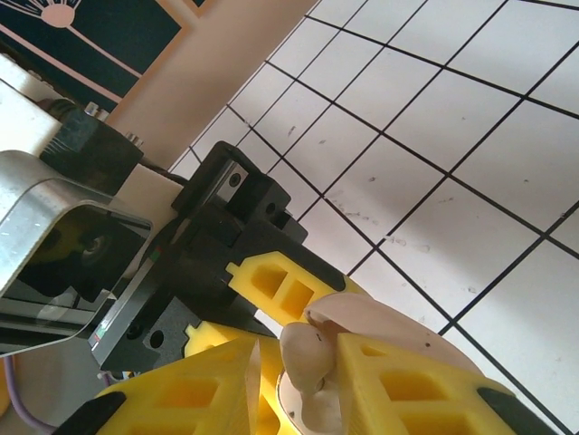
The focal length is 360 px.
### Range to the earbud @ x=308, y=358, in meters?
0.094 meters

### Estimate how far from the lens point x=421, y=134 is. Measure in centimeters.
38.4 centimeters

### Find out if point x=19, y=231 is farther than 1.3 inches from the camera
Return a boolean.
true

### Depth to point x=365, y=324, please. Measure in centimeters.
9.0 centimeters

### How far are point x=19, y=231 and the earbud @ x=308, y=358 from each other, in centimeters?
7.2 centimeters

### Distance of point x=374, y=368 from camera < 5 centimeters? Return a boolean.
false

